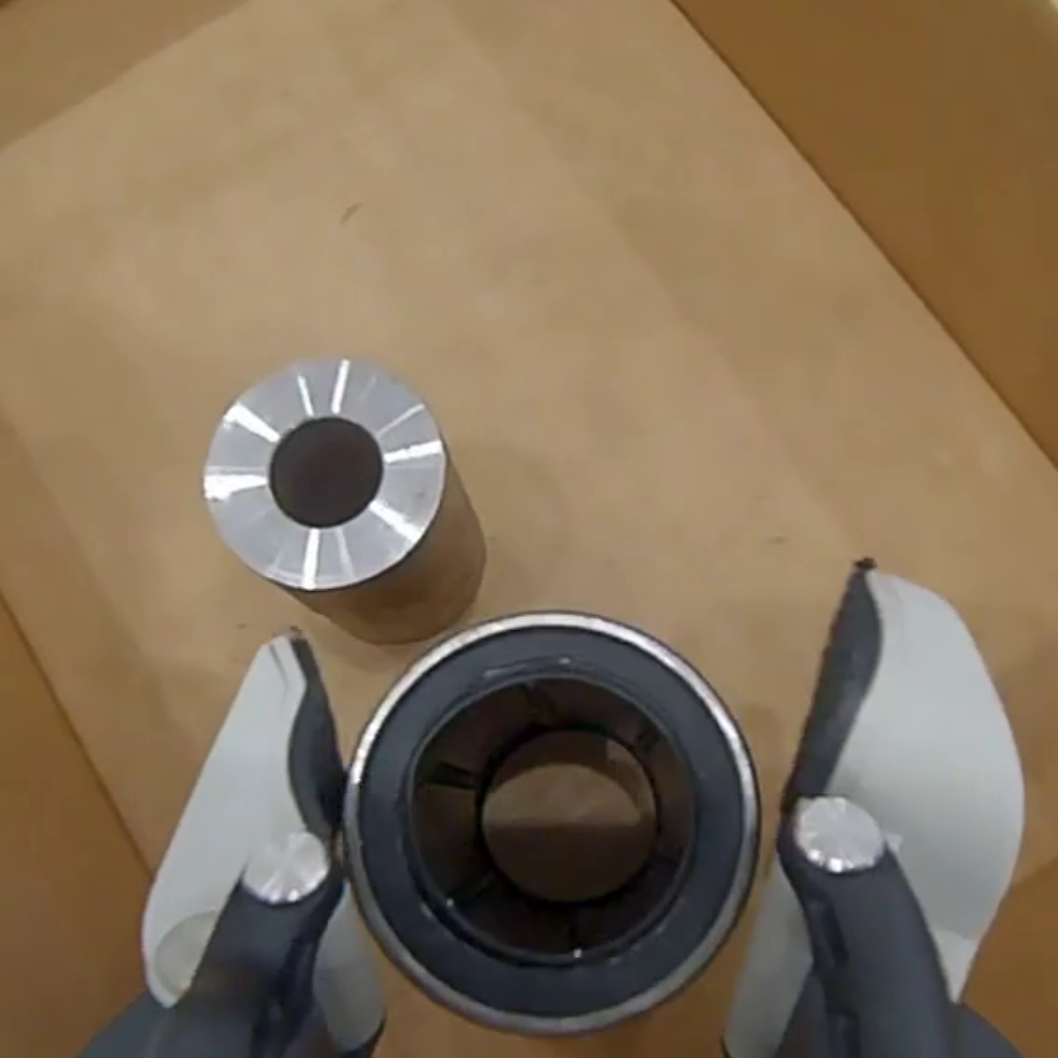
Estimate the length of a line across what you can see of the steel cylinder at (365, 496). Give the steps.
Physical size ≈ 3.5 cm
Edges: (239, 560), (449, 455)
Apparent size = sqrt((449 - 239)^2 + (560 - 455)^2) = 235 px
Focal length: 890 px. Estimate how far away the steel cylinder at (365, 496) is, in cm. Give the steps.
Depth = focal length * physical size / apparent size = 890 * 3.5 / 235 = 13.3 cm
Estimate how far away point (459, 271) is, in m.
0.195
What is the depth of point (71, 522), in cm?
18.8
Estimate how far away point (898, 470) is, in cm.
18.3
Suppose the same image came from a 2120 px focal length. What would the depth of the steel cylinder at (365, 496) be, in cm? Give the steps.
Depth = focal length * physical size / apparent size = 2120 * 3.5 / 235 = 31.6 cm
